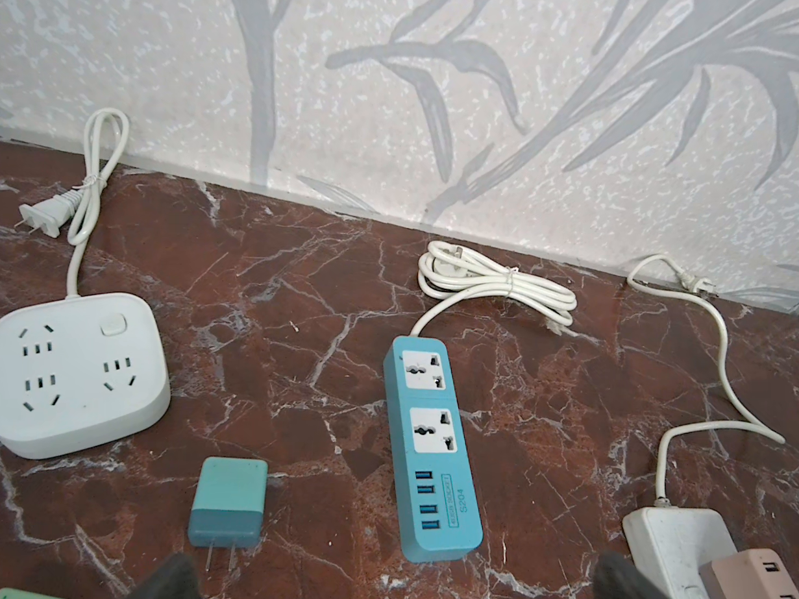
Operator: If the robot visits the blue power strip @ column 431, row 448 first and then the rounded square white socket block @ column 74, row 376, which way does it travel between them, right or left?
Robot: Left.
Operator: Would a coin placed midway between the rounded square white socket block @ column 74, row 376 and the blue power strip @ column 431, row 448 be on the right of the blue power strip @ column 431, row 448 in the photo?
Robot: No.
